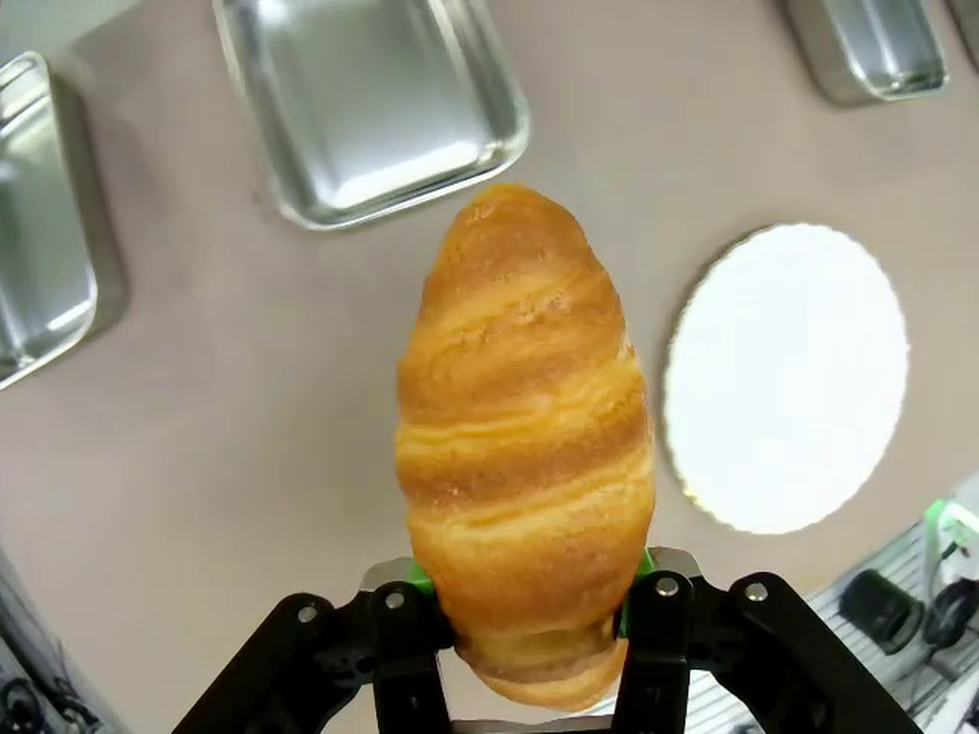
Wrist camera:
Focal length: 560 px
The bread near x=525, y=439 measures 5.0 cm across.
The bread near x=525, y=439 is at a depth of 10.0 cm.
